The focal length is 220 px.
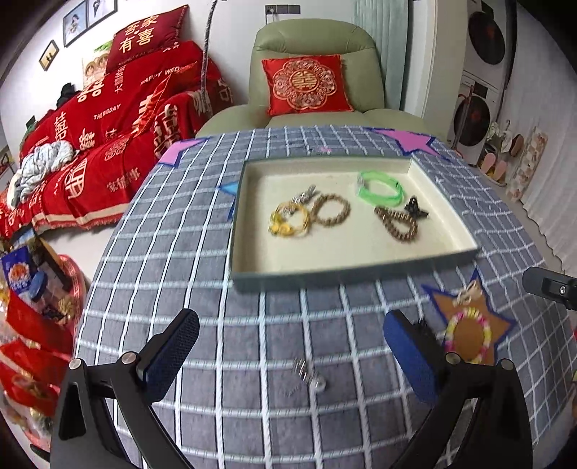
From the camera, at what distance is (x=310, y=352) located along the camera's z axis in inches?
6.87

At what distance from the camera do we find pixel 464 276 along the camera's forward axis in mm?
212

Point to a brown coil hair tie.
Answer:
(397,222)

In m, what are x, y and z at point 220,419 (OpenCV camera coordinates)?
(-0.058, 0.141, 0.135)

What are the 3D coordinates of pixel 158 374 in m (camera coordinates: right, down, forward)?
(-0.050, 0.048, 0.062)

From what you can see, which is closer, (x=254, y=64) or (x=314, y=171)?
(x=314, y=171)

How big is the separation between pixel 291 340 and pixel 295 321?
0.019 metres

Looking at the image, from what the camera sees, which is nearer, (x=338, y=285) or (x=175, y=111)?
(x=338, y=285)

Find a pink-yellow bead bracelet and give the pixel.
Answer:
(469, 334)

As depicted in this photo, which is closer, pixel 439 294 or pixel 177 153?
pixel 439 294

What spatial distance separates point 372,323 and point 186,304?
0.601 ft

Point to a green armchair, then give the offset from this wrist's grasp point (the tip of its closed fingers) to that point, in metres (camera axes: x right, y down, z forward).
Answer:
(317,83), offset (0.129, -0.820, 0.724)

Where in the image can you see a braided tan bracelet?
(331, 209)

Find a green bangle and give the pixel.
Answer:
(379, 188)

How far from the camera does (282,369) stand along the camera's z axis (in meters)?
0.166

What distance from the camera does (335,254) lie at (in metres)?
0.239

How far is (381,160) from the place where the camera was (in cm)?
33.1

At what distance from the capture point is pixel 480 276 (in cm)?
21.0

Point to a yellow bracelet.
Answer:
[289,220]

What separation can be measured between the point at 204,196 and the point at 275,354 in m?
0.254

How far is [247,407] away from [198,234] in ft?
0.685

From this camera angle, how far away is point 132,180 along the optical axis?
882 mm

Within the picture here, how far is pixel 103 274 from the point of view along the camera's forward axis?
0.225m
